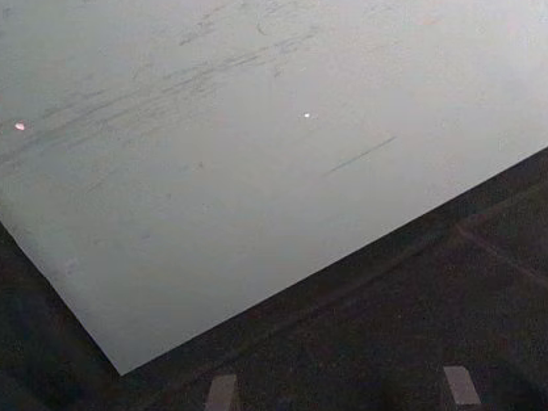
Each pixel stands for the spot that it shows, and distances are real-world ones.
distance from the point at (24, 99) to the point at (279, 370) is roughly forty-six centimetres
The point at (57, 407) lies at roughly sixty-seven centimetres from the camera.
The point at (168, 46) is at a depth of sixty-four centimetres.
When the point at (316, 145) and the point at (279, 370) are compared by distance to the camera, the closer is the point at (279, 370).
With the point at (24, 99) set to zero depth, the point at (335, 231) sits at sixteen centimetres.
From the viewpoint of this photo, the point at (333, 89) is seventy-one centimetres away.
Straight-line distance, the point at (335, 231) to the point at (333, 89): twenty-one centimetres.
